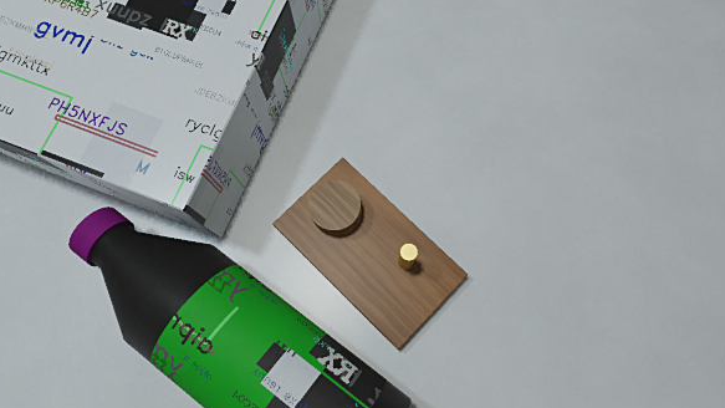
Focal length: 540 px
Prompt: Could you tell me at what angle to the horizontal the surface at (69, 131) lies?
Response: 0 deg.

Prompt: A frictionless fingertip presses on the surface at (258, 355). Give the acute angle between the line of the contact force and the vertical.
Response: 12 deg.

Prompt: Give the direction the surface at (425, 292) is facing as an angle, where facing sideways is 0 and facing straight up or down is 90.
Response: 90 deg.

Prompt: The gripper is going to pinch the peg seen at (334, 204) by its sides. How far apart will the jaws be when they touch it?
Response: 2.9 centimeters.

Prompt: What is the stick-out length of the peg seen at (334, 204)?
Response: 1.6 centimeters.

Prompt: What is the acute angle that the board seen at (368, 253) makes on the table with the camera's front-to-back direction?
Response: 41 deg.

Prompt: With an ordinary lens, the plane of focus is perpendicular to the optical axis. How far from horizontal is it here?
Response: 15 deg.

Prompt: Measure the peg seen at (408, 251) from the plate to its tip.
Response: 3.4 centimeters.

